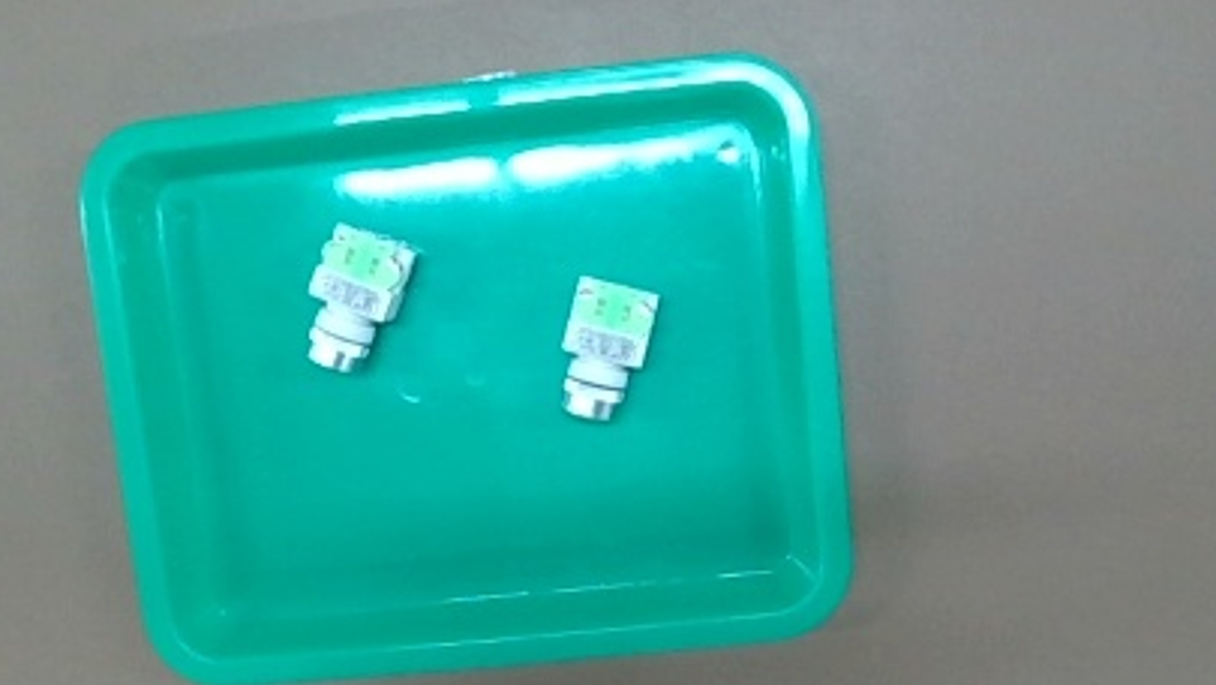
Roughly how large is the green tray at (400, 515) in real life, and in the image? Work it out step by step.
Actual span: about 33.1 cm
Edge pixels: (113, 410), (833, 338)
Span in pixels = sqrt((833 - 113)^2 + (410 - 338)^2) = 724 px
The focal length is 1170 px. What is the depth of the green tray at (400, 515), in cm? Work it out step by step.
Distance = focal length * actual span / span in pixels = 1170 * 33.1 / 724 = 53.5 cm
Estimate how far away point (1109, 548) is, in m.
0.554
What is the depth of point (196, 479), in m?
0.562
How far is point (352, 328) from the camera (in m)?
0.538
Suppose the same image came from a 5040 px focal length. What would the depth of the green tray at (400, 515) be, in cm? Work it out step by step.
Distance = focal length * actual span / span in pixels = 5040 * 33.1 / 724 = 230.4 cm
